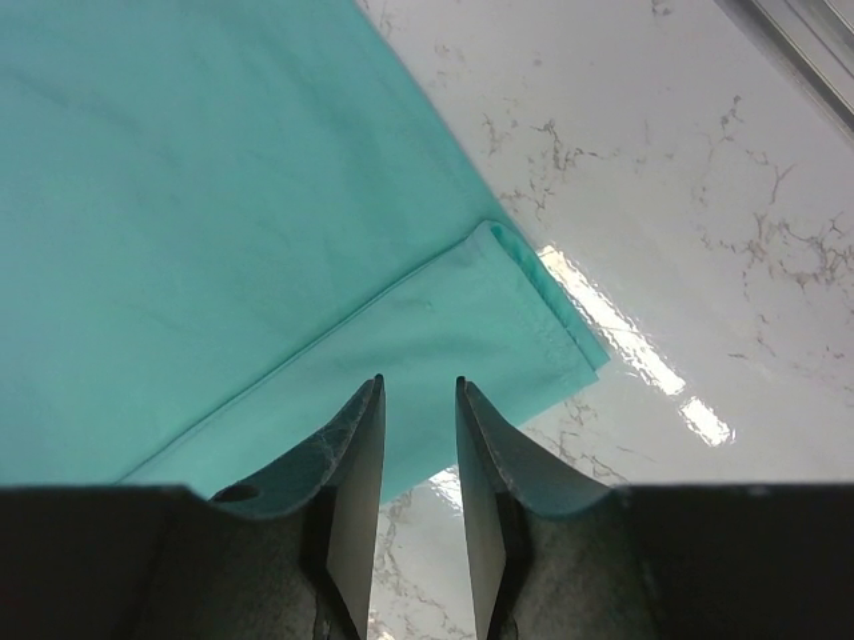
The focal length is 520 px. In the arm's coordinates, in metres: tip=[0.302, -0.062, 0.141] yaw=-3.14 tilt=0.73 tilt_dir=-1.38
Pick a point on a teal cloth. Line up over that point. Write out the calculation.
Teal cloth: pixel (244, 232)
Going straight down, the gripper lands at: (460, 324)
Error right in the picture ≈ -0.118 m
Error up in the picture ≈ 0.049 m
Picture right, in the arm's axes = (cos(yaw), sin(yaw)) = (cos(-3.14), sin(-3.14)) = (-1.000, -0.002)
Picture up, in the arm's axes = (-sin(yaw), cos(yaw)) = (0.002, -1.000)
Move = error right · picture right + error up · picture up = -0.118 · (-1.000, -0.002) + 0.049 · (0.002, -1.000) = (0.118, -0.049) m
Goal = tip + move = (0.302, -0.062) + (0.118, -0.049) = (0.420, -0.111) m
Length of the move = √(0.118² + (-0.049)²) = 0.128 m
Lined up to begin with (within 0.02 m)? 0.128 ≥ 0.02, so no
